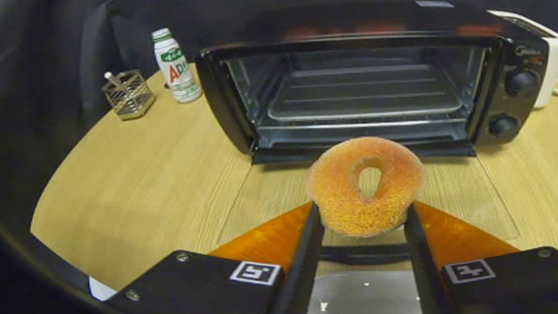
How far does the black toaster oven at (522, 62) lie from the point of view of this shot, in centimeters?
19.9 centimeters
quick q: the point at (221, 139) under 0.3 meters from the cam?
No
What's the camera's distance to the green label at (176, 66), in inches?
22.7 inches
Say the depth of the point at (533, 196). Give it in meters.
0.250 meters
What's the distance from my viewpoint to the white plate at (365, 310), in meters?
0.233 meters
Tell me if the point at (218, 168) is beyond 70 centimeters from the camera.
No
